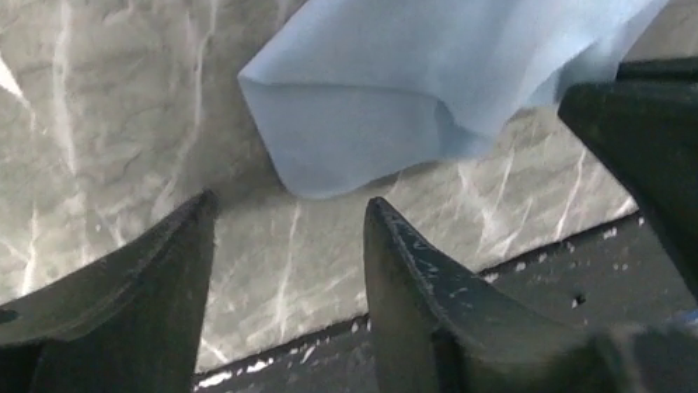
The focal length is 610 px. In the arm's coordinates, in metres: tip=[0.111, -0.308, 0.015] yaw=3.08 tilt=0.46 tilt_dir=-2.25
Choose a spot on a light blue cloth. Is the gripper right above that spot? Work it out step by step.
Light blue cloth: at (494, 2)
Going straight down, the gripper lands at: (282, 191)
Offset right in the image ≈ 0.048 m
Offset up in the image ≈ 0.048 m
Image right, in the arm's axes = (cos(yaw), sin(yaw)) = (cos(3.08), sin(3.08)) = (-0.998, 0.062)
Image up, in the arm's axes = (-sin(yaw), cos(yaw)) = (-0.062, -0.998)
Move = offset right · image right + offset up · image up = 0.048 · (-0.998, 0.062) + 0.048 · (-0.062, -0.998) = (-0.051, -0.045) m
New position = tip + move = (0.111, -0.308) + (-0.051, -0.045) = (0.060, -0.353) m
Length of the move = √((-0.051)² + (-0.045)²) = 0.068 m
Lined up (within 0.02 m)? 0.068 ≥ 0.02, so no
